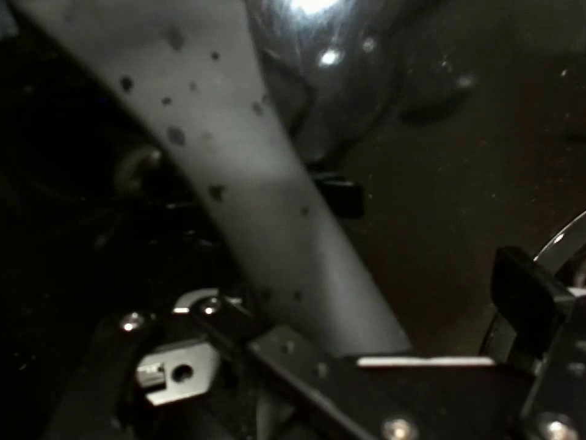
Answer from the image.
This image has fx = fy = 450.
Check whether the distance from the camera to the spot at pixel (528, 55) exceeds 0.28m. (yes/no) no
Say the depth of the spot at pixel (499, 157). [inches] Maybe 8.7in.
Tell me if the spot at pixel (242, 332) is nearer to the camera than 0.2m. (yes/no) yes
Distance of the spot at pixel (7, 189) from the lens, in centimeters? Roughly 16.2cm.
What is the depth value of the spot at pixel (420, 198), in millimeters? The camera is 214mm from the spot at pixel (420, 198).
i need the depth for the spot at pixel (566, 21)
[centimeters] About 21.2cm from the camera.
